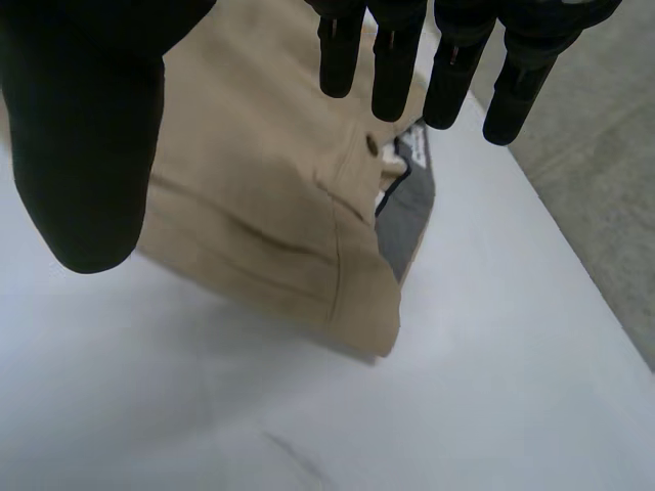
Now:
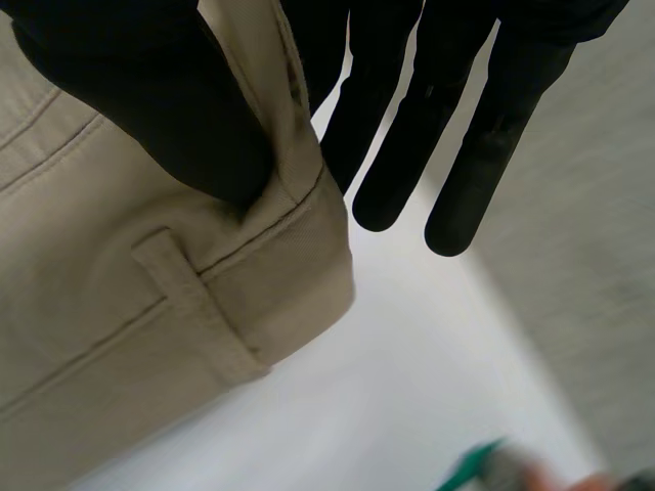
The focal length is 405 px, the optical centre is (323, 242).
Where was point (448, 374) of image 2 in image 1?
out of view
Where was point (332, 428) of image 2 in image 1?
out of view
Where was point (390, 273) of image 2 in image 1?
[569, 332]
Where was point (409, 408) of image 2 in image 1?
out of view
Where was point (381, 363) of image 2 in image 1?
[571, 450]
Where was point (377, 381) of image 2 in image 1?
[570, 475]
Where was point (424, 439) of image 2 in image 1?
out of view
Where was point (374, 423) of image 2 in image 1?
out of view
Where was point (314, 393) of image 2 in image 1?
[494, 472]
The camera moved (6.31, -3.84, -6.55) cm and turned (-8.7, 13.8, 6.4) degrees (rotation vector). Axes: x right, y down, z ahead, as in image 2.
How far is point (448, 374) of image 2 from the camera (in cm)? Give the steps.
In image 1: out of view, so can't triangulate
Depth: about 50.5 cm
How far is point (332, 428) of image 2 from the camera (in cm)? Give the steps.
In image 1: out of view, so can't triangulate
Depth: about 34.8 cm
